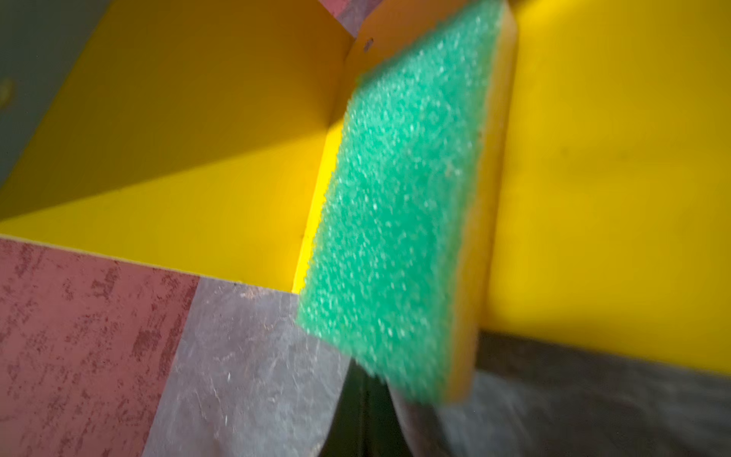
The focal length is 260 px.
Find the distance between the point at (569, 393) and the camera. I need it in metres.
0.065 m

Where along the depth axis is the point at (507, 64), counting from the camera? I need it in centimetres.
8.6 cm

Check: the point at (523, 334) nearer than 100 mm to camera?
yes

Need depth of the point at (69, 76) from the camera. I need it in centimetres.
10.4 cm

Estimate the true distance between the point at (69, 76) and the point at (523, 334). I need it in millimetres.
187 mm

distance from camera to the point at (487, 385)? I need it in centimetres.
7.8 cm

